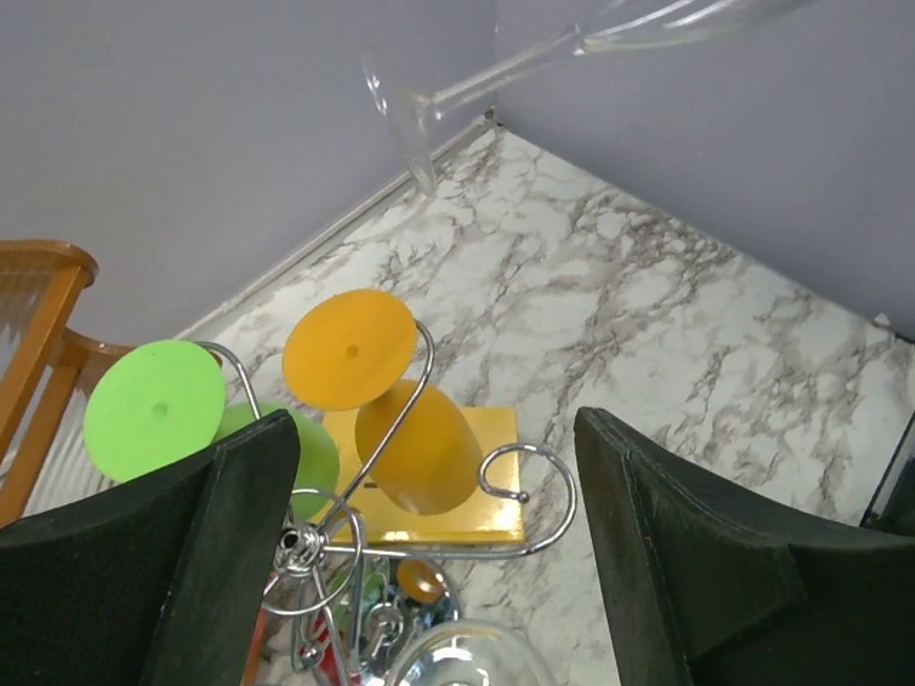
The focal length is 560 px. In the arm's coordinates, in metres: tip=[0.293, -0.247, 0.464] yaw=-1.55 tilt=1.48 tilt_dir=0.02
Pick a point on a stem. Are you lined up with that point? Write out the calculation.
Stem: at (564, 46)
Where the gripper would land if lowered vertically: (462, 647)
Gap right in the picture ~ 0.053 m
Gap up in the picture ~ 0.170 m
Picture right, in the arm's axes = (cos(yaw), sin(yaw)) = (cos(-1.55), sin(-1.55)) = (0.021, -1.000)
Picture up, in the arm's axes = (-sin(yaw), cos(yaw)) = (1.000, 0.021)
Move = gap right * picture right + gap up * picture up = 0.053 * (0.021, -1.000) + 0.170 * (1.000, 0.021) = (0.171, -0.049) m
Goal = tip + move = (0.293, -0.247) + (0.171, -0.049) = (0.464, -0.296) m
Distance to move = sqrt(0.171**2 + (-0.049)**2) = 0.178 m
Lined up (within 0.02 m)? 0.178 >= 0.02, so no
